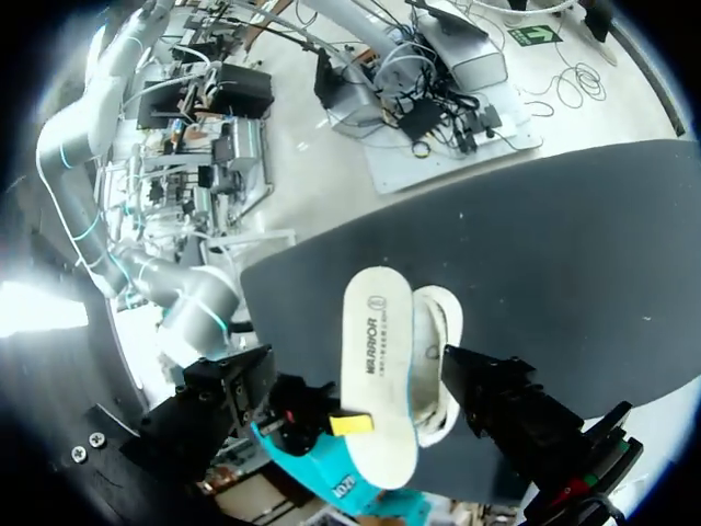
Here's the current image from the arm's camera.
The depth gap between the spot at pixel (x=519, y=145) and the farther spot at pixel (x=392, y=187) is 40.2 cm.
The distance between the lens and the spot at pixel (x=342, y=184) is 125.6 cm.
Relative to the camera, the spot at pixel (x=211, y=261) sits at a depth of 115.4 cm.
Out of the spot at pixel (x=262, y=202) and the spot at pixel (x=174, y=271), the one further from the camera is the spot at pixel (x=262, y=202).
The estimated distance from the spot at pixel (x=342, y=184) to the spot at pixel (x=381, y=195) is 28.1 cm.
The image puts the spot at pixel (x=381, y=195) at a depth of 110.4 cm.
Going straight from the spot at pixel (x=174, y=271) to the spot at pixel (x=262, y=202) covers 167.5 cm.
